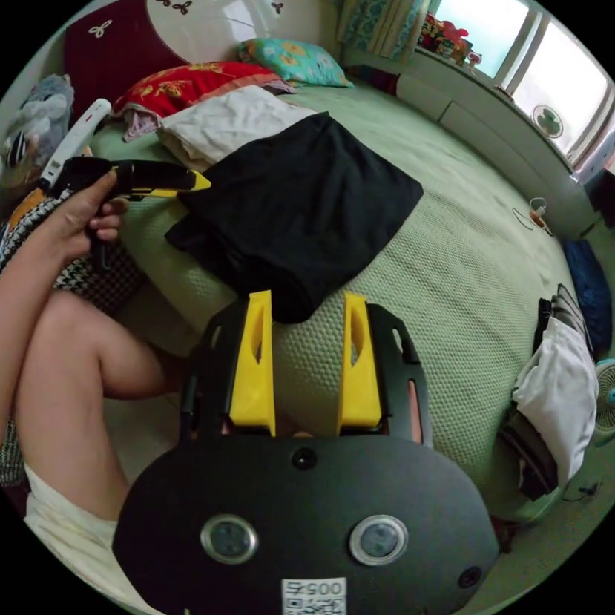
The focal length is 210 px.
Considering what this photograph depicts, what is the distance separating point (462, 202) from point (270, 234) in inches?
21.28

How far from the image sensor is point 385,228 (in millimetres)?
333

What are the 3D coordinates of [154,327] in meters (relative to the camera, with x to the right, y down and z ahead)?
(-0.614, 0.084, 0.707)

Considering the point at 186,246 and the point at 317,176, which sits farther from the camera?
the point at 317,176

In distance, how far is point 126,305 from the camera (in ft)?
2.313

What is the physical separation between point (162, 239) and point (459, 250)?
572 mm

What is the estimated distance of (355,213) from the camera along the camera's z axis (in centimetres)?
32.9

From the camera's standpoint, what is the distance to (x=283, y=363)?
0.261 metres

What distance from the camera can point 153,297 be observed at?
0.735 meters

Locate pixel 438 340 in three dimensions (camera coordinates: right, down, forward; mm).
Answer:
(198, 51, 275)

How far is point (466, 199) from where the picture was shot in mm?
457

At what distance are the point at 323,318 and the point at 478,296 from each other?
31.5cm

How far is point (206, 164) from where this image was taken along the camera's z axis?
1.074 ft

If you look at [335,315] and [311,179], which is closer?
[335,315]

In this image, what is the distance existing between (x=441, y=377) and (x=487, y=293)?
228 mm

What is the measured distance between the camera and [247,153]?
1.061ft

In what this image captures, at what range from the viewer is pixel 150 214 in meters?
0.303

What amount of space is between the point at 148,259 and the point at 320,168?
367mm

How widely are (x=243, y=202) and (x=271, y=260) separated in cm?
11.9

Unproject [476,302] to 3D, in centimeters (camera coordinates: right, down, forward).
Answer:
(31.9, -0.8, 31.6)

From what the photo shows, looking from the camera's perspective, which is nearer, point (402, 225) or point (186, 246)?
point (186, 246)
